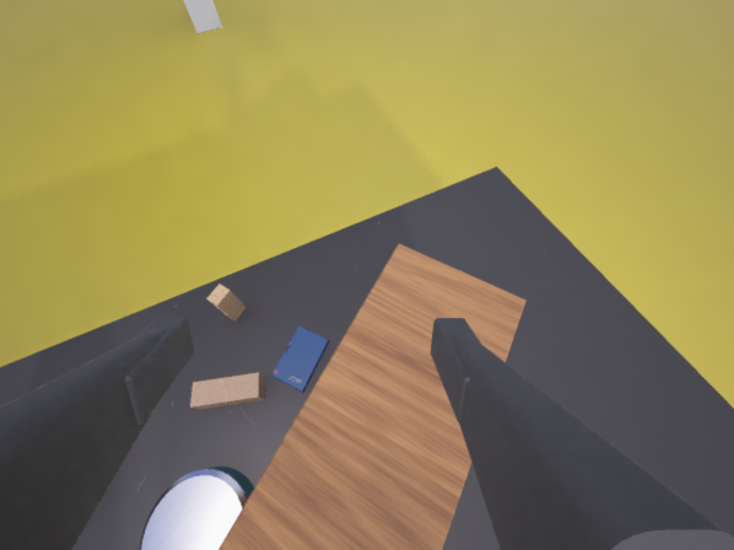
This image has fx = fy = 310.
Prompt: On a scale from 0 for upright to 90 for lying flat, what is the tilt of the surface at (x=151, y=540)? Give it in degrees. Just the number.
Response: 90

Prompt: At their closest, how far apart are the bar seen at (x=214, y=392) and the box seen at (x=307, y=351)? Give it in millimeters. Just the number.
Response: 7

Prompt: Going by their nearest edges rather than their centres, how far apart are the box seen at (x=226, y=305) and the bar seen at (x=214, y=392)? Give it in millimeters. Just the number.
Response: 65

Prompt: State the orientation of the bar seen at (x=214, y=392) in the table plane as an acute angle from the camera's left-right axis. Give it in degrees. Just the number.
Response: 9

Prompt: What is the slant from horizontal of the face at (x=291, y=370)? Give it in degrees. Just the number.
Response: 0

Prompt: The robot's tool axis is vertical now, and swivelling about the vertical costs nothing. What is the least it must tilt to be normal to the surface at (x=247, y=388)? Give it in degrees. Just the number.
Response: 0

